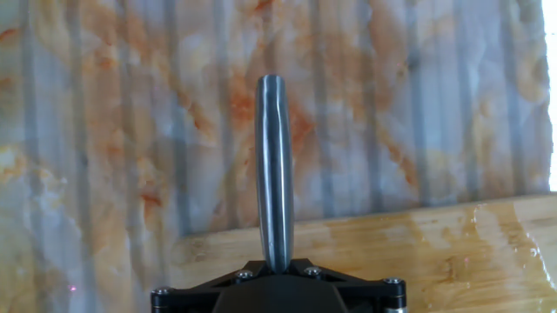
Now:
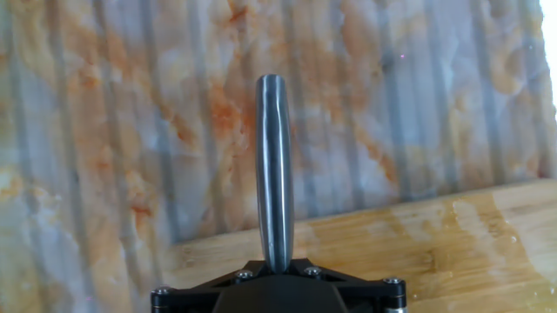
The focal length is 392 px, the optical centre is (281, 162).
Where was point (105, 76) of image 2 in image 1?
[123, 57]
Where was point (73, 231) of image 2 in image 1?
[77, 217]
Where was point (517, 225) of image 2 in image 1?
[537, 237]
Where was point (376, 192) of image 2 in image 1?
[395, 195]
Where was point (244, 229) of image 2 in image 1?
[256, 225]
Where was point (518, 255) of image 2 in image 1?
[537, 267]
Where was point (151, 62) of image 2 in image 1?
[171, 46]
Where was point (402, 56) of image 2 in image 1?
[428, 57]
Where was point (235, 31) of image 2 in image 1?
[260, 20]
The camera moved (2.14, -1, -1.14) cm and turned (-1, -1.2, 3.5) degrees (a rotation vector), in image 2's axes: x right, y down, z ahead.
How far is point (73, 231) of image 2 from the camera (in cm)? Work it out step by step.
Same point in image 1: (77, 217)
Lens distortion: small
Corrected for the turn = (77, 217) rotated by (1, 1.2, -3.5) degrees = (91, 221)
Shift in x = 91 − 73 = 18 px
Pixels from centre = 91 − 281 = -190 px
Depth = (focal length × move right − pixels from centre × move ahead) ÷ shift = (392 × 2.14 − (-190) × (-1.14)) ÷ 18 = (838.88 − 216.6) ÷ 18 = 622.28 ÷ 18 = 34.6 cm
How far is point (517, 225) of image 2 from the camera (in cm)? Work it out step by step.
Same point in image 1: (537, 237)
Lens distortion: small
Corrected for the turn = (537, 237) rotated by (1, 1.2, -3.5) degrees = (552, 215)
Shift in x = 552 − 517 = 35 px
Pixels from centre = 552 − 281 = 271 px
Depth = (focal length × move right − pixels from centre × move ahead) ÷ shift = (392 × 2.14 − 271 × (-1.14)) ÷ 35 = (838.88 − (-308.94)) ÷ 35 = 1147.82 ÷ 35 = 32.8 cm
